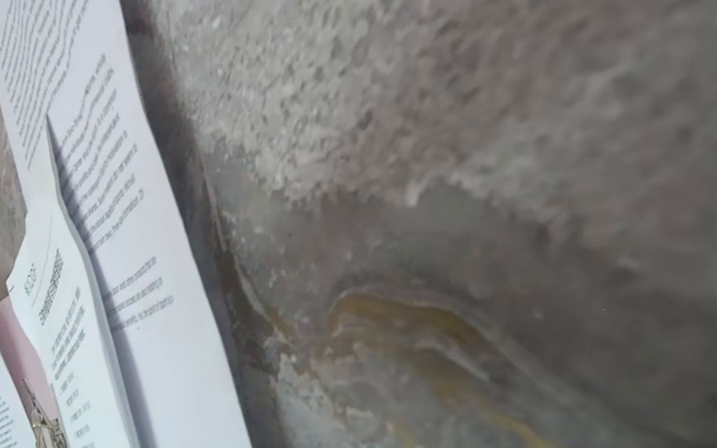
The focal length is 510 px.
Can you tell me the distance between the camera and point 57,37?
18.2 centimetres

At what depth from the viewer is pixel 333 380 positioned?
0.322 ft

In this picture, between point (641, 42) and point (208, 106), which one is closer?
point (641, 42)

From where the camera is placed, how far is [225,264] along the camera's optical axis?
0.121m

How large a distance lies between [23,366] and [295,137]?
0.387 meters

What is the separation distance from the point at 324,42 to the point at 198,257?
69 mm

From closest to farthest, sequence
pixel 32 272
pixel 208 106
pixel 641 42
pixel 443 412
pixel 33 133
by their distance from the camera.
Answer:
pixel 641 42, pixel 443 412, pixel 208 106, pixel 33 133, pixel 32 272

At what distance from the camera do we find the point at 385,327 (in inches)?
3.41

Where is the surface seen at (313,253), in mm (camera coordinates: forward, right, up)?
(96, -9, -5)

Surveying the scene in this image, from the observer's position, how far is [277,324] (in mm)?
108

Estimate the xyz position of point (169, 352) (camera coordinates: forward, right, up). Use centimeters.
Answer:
(15.3, -6.1, -3.8)

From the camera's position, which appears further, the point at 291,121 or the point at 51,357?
the point at 51,357

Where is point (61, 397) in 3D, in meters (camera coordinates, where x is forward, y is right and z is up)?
(0.302, -0.197, -0.109)

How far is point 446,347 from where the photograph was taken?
7.9 cm

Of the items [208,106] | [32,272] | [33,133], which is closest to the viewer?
[208,106]

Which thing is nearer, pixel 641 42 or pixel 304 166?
pixel 641 42

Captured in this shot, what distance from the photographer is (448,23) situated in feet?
0.226

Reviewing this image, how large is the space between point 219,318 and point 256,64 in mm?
62

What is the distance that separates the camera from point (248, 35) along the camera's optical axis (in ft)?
0.320

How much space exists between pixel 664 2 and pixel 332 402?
2.99 inches

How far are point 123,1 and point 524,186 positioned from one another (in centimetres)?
12.4

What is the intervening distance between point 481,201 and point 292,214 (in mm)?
39

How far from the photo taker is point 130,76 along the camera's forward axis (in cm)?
13.7
